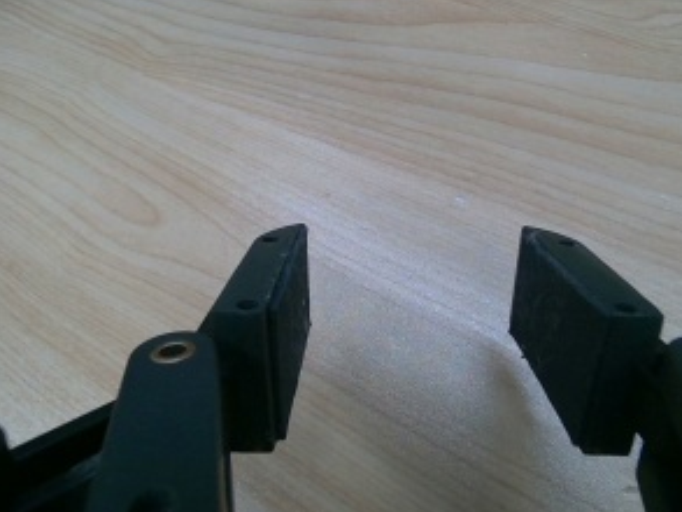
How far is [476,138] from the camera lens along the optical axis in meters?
0.151

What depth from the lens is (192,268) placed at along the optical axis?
0.139 m

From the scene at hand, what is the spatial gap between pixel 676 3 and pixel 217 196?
17.5 centimetres

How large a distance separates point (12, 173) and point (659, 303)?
193 millimetres

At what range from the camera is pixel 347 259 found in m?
0.134

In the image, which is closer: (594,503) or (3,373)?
(594,503)

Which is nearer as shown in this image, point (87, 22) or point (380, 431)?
point (380, 431)

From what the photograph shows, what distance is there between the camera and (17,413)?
4.86 inches

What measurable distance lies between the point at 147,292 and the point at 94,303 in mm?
14

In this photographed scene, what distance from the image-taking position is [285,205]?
0.147 metres

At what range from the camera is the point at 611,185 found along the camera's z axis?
0.445 feet

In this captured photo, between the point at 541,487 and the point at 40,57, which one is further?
the point at 40,57

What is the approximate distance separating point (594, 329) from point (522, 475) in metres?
0.046

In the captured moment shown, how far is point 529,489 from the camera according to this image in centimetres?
9.9

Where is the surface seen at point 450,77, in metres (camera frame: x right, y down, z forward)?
(0.037, -0.060, 0.167)

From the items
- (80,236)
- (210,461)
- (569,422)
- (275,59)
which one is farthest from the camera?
(275,59)

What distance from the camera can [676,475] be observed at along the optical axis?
59 mm

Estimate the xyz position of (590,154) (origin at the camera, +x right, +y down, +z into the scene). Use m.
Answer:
(0.072, -0.029, 0.142)

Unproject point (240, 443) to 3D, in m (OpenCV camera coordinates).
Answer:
(-0.015, 0.028, 0.076)

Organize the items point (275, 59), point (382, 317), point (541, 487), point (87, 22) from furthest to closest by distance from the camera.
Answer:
1. point (87, 22)
2. point (275, 59)
3. point (382, 317)
4. point (541, 487)

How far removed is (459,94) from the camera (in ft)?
0.531

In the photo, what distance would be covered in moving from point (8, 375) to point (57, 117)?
95 mm

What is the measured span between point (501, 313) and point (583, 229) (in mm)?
34
